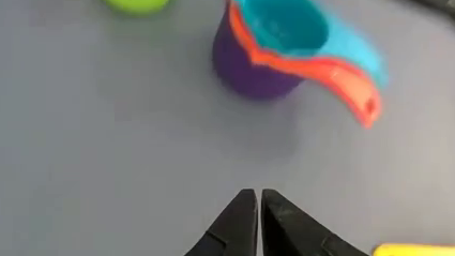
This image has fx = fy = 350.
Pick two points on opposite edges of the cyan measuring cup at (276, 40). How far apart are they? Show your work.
True size ≈ 13.3 cm
Edges: (219, 26), (382, 66)
Apparent size = √((382 - 219)² + (66 - 26)²) = 168 px
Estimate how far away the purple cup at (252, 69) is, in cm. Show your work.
True size ≈ 7.1 cm
Edges: (216, 34), (280, 97)
Apparent size = √((280 - 216)² + (97 - 34)²) = 90 px
Depth = focal length · true size / apparent size = 350 · 7.1 / 90 = 27.6 cm
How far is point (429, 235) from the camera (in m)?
0.301
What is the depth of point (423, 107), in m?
0.367
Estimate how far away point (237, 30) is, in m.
0.240
